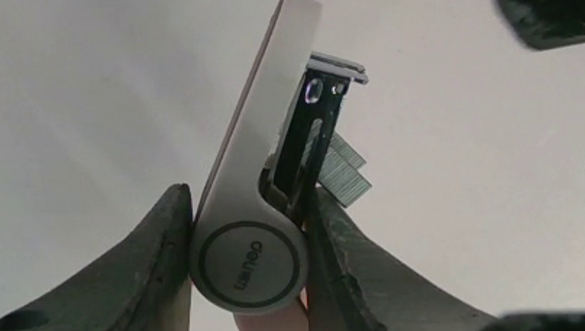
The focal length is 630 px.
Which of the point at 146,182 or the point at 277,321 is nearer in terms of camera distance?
the point at 277,321

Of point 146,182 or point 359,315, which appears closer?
point 359,315

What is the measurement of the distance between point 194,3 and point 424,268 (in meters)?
0.136

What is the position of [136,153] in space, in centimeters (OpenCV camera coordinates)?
(-6.5, -0.5, 25.7)

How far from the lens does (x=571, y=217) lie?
0.751 ft

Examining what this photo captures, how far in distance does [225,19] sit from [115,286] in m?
0.174

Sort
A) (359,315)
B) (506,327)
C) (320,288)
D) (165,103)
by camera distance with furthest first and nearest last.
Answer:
(165,103) > (320,288) > (359,315) > (506,327)

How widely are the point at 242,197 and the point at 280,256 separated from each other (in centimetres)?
1.5

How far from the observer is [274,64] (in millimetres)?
121

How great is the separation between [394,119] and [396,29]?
0.033m

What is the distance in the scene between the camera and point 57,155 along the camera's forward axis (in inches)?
10.40

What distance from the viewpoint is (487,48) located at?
22.7cm

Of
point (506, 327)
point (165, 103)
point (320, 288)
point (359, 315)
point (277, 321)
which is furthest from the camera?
point (165, 103)

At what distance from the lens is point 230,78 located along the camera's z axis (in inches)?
9.67

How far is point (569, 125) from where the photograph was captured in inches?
8.85

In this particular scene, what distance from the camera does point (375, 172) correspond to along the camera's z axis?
0.786 ft

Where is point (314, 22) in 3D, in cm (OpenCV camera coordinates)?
(0.4, -2.9, 12.4)

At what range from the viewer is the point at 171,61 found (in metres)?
0.249

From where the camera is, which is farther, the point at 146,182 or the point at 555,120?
the point at 146,182

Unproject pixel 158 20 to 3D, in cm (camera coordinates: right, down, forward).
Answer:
(-5.5, -5.9, 24.8)

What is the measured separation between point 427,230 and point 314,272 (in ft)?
0.446

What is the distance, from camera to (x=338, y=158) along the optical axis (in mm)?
132

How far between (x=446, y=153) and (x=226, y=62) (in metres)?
0.091
